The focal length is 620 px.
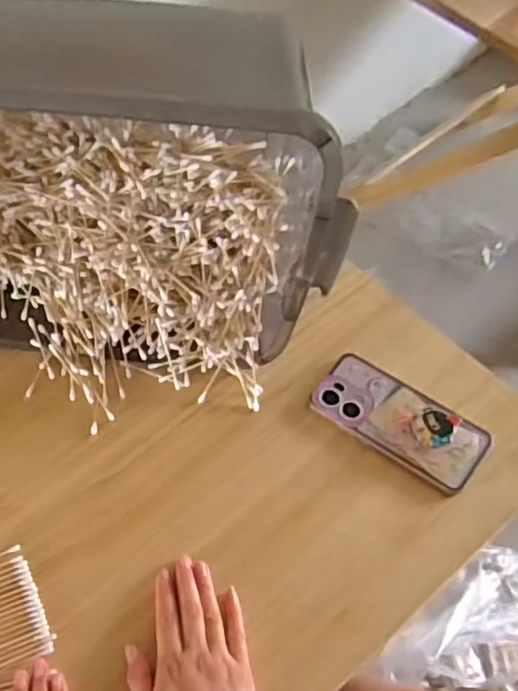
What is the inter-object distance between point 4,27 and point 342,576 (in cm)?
54.2

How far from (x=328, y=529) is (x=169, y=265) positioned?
291 millimetres

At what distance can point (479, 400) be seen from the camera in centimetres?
68.2

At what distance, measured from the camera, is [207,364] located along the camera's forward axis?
62.1cm

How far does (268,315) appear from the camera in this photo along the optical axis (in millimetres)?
650

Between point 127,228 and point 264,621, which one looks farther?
point 127,228

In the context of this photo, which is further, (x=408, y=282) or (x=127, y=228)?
(x=408, y=282)

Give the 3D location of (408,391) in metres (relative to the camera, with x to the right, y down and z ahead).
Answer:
(0.140, 0.054, 0.669)

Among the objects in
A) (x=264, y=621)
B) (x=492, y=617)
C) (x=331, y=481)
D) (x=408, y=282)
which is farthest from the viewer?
(x=408, y=282)

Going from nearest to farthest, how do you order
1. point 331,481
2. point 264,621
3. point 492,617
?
point 264,621
point 331,481
point 492,617

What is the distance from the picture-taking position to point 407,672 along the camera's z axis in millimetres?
803

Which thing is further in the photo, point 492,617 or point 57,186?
point 492,617

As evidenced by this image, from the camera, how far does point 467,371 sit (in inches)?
27.59

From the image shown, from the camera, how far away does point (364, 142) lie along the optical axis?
182.1 cm

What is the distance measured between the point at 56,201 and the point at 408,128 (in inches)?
55.82

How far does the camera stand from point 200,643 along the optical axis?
1.521 feet

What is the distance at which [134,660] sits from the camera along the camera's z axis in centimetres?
45.7

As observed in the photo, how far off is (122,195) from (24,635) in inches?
16.34

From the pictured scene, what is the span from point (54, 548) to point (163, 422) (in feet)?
0.541

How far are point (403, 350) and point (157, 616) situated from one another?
1.248 feet

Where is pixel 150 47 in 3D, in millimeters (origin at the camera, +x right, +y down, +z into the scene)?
(-96, -230, 565)

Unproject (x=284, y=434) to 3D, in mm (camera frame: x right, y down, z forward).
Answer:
(21, 90, 621)

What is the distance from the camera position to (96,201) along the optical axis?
0.621 metres
